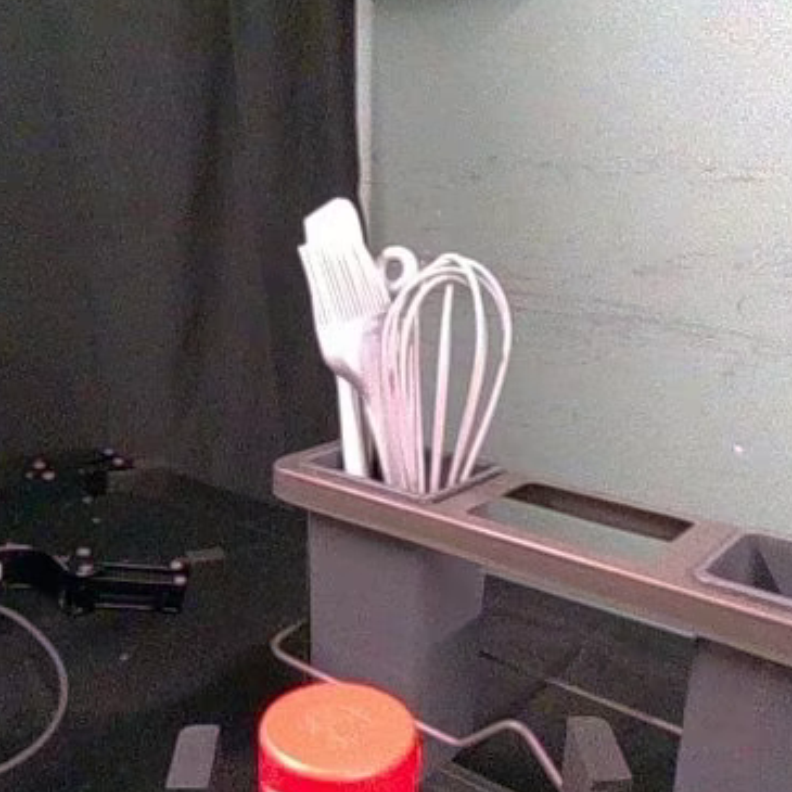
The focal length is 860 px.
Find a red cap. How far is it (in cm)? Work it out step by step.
Location: (339, 743)
Endpoints: (259, 783), (415, 783)
Size in pixels = 415 − 259 = 156 px
True size ≈ 2.8 cm
Distance from the camera = focal length × true size / size in pixels = 860 × 2.8 / 156 = 15.4 cm
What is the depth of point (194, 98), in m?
0.853
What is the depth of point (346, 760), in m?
0.146
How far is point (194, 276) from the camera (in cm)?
90.7
